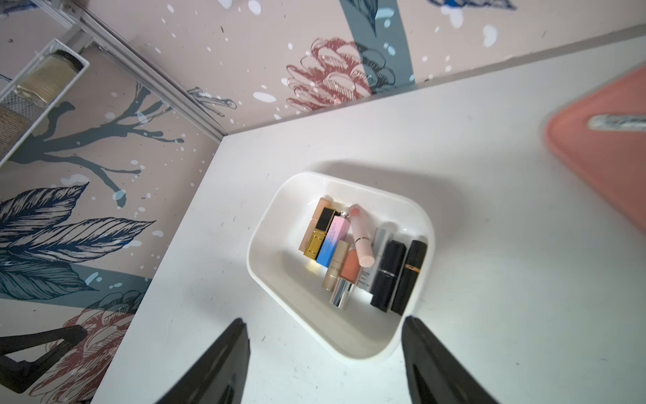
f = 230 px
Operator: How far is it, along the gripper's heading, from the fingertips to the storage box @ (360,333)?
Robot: 11.4 cm
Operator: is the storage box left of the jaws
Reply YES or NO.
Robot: NO
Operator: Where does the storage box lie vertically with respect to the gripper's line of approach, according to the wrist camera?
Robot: down 16.6 cm
